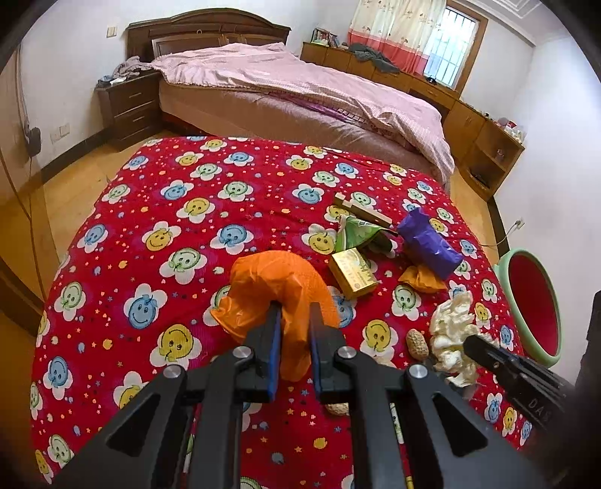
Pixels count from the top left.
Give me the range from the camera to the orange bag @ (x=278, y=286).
Somewhere near 10.6 centimeters.

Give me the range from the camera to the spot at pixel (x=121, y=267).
Somewhere near 16.3 centimeters.

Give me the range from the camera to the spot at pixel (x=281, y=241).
Somewhere near 21.9 centimeters.

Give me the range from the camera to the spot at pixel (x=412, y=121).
Somewhere near 72.7 centimeters.

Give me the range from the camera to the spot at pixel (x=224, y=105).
Somewhere near 100.4 centimeters.

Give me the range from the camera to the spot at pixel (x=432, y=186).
Somewhere near 38.0 centimeters.

